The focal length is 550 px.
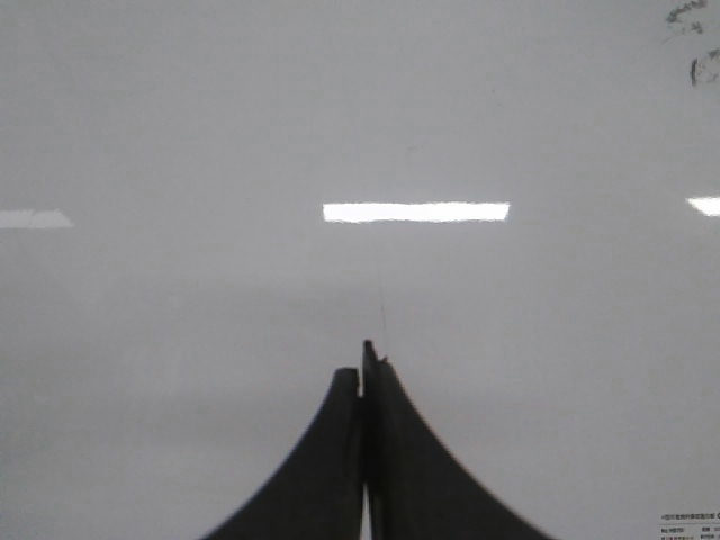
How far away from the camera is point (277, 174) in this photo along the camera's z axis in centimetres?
31.0

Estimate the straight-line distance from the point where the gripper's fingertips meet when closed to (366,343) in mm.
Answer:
191

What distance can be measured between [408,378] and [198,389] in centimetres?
11.9

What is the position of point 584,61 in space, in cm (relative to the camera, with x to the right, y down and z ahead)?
(12.5, -10.7, 30.6)

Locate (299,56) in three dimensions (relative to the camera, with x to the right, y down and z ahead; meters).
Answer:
(-0.032, -0.111, 0.309)

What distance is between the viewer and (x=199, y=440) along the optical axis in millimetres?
315

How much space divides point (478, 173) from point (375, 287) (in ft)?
0.279

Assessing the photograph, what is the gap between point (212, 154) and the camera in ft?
1.026

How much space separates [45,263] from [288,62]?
7.10 inches

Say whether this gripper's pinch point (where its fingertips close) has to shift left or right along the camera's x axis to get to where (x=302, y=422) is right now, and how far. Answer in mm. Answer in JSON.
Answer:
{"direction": "left", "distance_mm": 34}

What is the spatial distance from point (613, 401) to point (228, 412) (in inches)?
8.37

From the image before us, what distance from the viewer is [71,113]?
31.8 centimetres

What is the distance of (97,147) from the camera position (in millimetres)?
318

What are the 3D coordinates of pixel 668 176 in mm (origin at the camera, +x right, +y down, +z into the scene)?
(170, -44, 305)

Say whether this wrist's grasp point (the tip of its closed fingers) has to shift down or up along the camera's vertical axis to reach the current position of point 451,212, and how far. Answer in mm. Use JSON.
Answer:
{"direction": "up", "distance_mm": 57}

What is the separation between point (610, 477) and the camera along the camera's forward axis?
0.307 m

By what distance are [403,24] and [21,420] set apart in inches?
12.28

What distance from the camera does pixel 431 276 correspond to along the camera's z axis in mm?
307

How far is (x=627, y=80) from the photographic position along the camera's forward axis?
0.306 metres

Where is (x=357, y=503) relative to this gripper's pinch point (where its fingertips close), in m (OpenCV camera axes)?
(-0.003, -0.002, -0.048)

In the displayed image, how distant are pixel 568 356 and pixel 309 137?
0.187m

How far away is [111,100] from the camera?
1.038 ft
